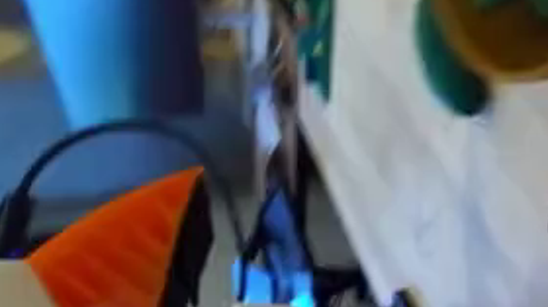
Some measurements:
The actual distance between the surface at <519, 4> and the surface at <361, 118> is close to 527 mm.
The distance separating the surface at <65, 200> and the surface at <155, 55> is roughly 2116 mm.
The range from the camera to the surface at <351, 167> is 804 mm.
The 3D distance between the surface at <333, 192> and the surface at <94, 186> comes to 2880 mm.
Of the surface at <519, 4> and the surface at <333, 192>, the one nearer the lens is the surface at <519, 4>.
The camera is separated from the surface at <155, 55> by 1712 mm.
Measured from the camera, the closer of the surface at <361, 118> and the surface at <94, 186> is the surface at <361, 118>.
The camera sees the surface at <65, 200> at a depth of 3645 mm.
